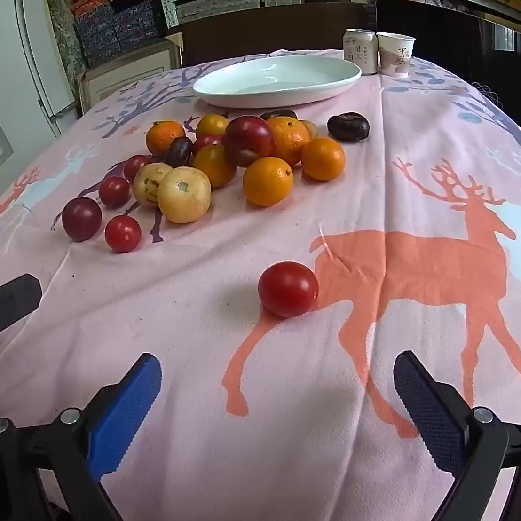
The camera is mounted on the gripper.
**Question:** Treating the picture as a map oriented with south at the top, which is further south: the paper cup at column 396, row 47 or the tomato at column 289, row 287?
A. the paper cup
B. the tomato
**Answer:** A

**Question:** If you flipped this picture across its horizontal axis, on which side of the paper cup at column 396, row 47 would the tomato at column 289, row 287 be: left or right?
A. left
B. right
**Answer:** A

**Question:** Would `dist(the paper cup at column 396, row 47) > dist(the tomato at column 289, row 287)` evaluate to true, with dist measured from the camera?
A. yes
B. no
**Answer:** A

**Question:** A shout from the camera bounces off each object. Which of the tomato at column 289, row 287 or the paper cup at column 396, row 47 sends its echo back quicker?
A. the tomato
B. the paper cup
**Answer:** A

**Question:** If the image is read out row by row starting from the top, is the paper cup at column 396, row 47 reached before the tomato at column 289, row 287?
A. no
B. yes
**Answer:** B

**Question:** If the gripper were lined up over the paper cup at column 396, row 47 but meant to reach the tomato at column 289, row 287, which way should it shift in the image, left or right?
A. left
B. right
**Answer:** A

